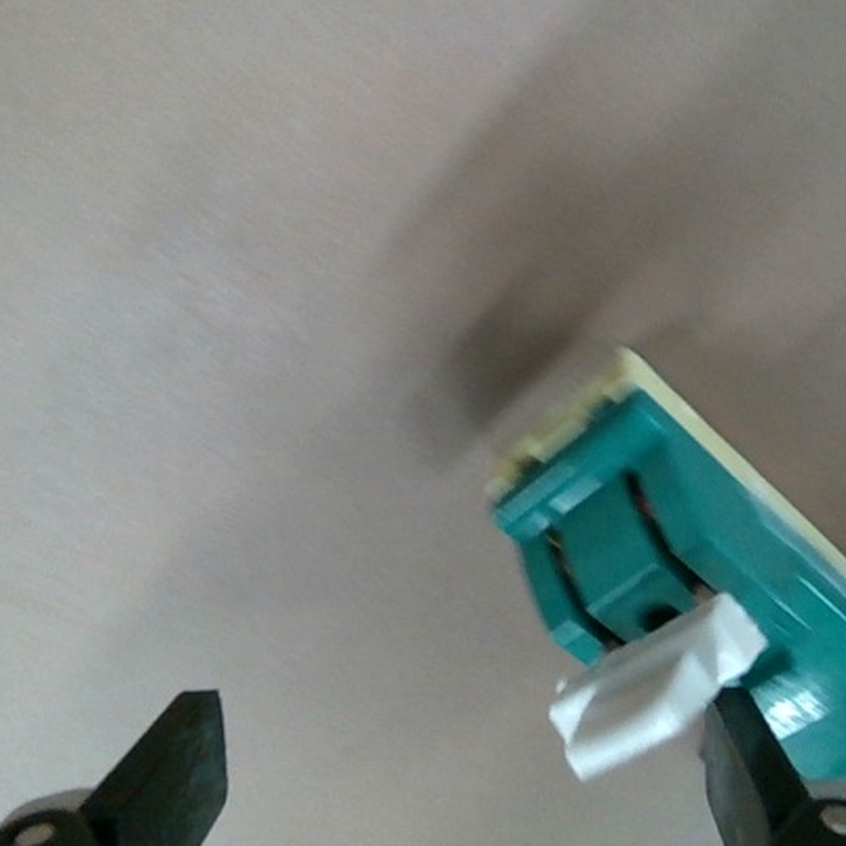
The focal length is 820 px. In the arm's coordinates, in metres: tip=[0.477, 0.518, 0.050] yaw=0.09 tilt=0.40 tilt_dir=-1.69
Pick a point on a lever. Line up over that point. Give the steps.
Lever: at (663, 686)
Where the gripper would land: (490, 541)
Error right in the image ≈ 0.037 m
Error up in the image ≈ 0.020 m (measured in the arm's xy plane; from this camera angle, the point appears below the landing spot)
Image right, in the arm's axes = (cos(yaw), sin(yaw)) = (cos(0.09), sin(0.09)) = (0.996, 0.090)
Image up, in the arm's axes = (-sin(yaw), cos(yaw)) = (-0.090, 0.996)
Move = error right × image right + error up × image up = 0.037 × (0.996, 0.090) + 0.020 × (-0.090, 0.996) = (0.035, 0.023) m
Target = tip + move = (0.477, 0.518) + (0.035, 0.023) = (0.512, 0.541) m
Distance to move = √(0.035² + 0.023²) = 0.042 m
Already lined up (within 0.02 m)? 0.042 ≥ 0.02, so no
